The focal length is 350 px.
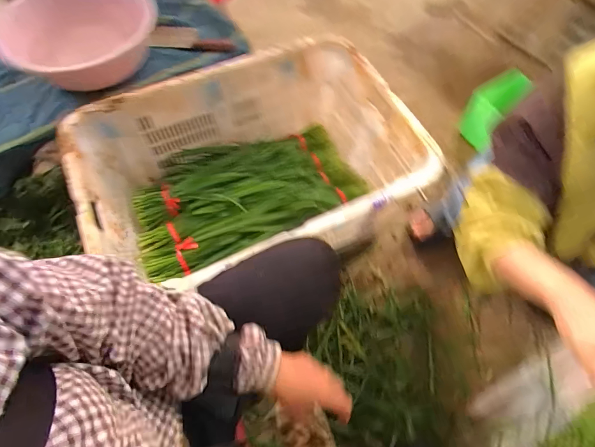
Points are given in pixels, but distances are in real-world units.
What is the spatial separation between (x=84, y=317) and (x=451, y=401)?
0.830m

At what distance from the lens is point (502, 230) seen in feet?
1.708

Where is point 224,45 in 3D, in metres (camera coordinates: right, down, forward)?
(-0.182, -0.444, 0.885)

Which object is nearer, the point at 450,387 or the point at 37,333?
the point at 37,333

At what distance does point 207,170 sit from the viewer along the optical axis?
2.999 feet

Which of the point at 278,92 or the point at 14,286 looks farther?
the point at 278,92

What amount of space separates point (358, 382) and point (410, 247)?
1.371ft

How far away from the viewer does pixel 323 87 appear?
90.2cm

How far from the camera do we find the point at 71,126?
28.13 inches

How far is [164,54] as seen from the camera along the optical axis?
902mm

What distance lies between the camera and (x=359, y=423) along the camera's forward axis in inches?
30.86

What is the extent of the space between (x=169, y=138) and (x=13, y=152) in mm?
342

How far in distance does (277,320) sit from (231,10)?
1225 millimetres

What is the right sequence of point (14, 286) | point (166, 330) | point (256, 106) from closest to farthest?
1. point (14, 286)
2. point (166, 330)
3. point (256, 106)

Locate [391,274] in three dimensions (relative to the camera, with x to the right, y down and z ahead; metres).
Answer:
(0.256, 0.138, 0.965)

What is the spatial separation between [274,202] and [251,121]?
0.274m

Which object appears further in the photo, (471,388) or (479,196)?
(471,388)

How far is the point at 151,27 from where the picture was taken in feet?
2.828

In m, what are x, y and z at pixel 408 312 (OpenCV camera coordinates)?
(0.281, 0.225, 0.896)

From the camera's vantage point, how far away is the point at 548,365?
34.46 inches

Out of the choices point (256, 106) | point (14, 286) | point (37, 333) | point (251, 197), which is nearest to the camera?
point (14, 286)

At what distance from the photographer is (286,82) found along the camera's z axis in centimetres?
88.7

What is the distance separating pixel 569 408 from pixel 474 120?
757 mm
